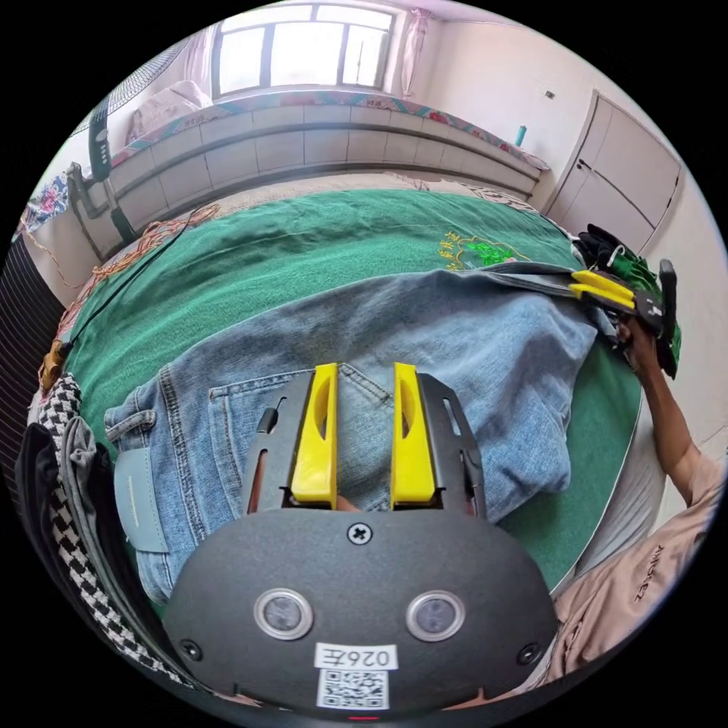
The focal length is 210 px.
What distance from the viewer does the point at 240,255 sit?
374 millimetres

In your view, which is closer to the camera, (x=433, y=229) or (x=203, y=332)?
(x=203, y=332)

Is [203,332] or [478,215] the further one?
[478,215]

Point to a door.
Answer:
[630,175]

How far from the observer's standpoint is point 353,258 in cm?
41.1

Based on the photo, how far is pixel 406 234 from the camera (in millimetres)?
472

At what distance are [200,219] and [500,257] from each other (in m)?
0.943

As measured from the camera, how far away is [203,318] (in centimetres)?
30.4

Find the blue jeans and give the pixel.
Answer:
(425, 340)

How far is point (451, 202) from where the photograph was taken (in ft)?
1.924

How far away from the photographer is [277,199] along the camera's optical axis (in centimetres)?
52.8

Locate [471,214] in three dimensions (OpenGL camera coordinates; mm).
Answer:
(370, 548, -578)

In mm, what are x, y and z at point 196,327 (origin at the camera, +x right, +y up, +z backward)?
(-288, 73, -295)

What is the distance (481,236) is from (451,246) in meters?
0.167

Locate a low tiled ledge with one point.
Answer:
(303, 144)

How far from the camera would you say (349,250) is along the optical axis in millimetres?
420

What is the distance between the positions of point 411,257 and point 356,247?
0.124 meters

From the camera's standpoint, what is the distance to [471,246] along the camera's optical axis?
503 millimetres

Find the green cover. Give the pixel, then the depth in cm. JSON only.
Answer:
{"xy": [303, 235], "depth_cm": 42.0}

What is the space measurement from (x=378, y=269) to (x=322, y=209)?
26.7cm

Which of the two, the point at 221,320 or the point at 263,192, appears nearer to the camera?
the point at 221,320
